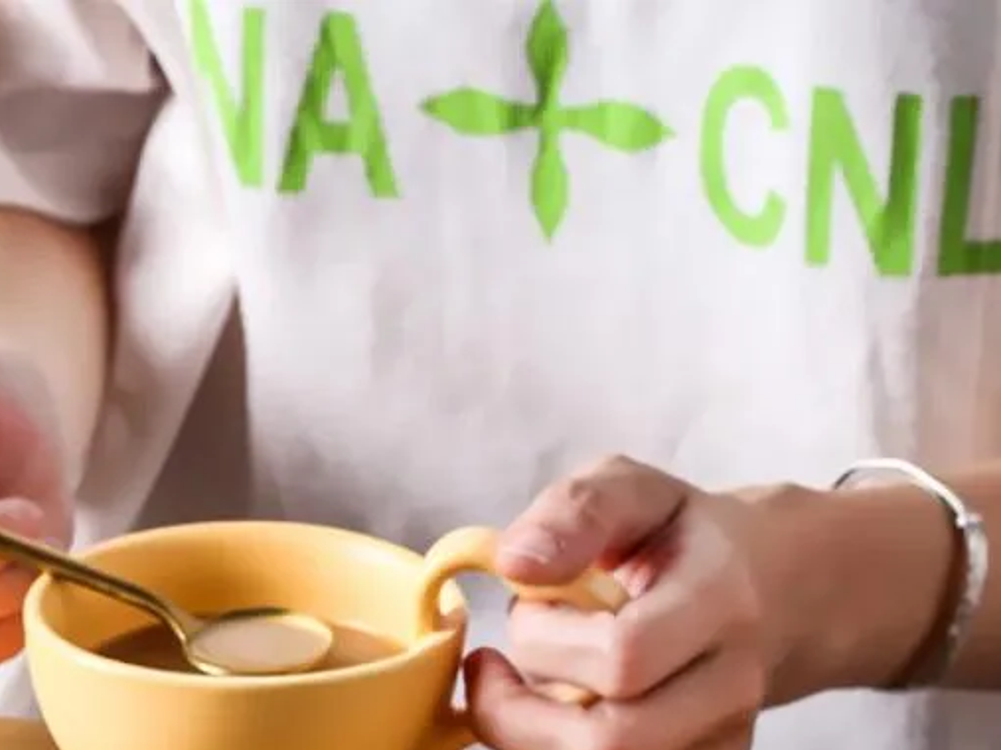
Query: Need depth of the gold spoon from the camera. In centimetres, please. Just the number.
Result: 97
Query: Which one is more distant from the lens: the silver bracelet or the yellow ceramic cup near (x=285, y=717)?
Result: silver bracelet
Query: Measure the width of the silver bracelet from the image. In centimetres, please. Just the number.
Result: 6
